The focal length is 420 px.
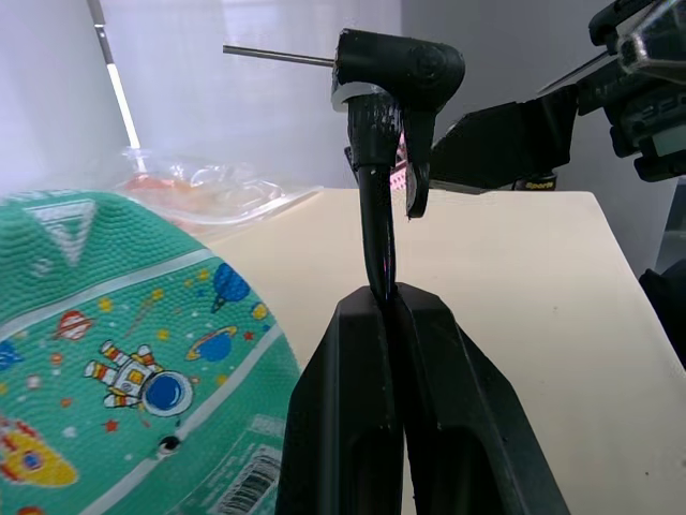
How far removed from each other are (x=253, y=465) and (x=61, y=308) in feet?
0.284

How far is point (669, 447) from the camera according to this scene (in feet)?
0.702

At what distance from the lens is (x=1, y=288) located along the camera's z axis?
13.3 cm

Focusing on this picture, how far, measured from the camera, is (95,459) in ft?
0.408

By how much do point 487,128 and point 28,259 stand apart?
0.167 metres

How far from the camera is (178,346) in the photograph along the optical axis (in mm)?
166

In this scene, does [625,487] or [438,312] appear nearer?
[438,312]

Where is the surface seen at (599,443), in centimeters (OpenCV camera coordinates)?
(13.5, 9.8, 21.9)

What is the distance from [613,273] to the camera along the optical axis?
0.373 meters

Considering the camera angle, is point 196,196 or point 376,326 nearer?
point 376,326

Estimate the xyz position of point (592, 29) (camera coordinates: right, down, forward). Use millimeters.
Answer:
(89, -81, 148)

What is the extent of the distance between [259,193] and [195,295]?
43.9cm

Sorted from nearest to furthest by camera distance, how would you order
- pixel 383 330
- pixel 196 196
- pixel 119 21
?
pixel 383 330 < pixel 196 196 < pixel 119 21

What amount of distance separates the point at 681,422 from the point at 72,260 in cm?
30.8

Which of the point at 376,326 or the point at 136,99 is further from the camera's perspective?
the point at 136,99

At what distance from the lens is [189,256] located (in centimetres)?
18.1

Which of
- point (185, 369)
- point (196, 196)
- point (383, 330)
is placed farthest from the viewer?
point (196, 196)

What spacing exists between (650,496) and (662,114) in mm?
174

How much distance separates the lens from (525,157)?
15.5 cm

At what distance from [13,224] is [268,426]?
0.115 m

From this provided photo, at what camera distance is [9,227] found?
0.141 metres

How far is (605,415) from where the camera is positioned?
23.5cm

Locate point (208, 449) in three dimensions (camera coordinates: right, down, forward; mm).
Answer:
(-47, 67, 146)
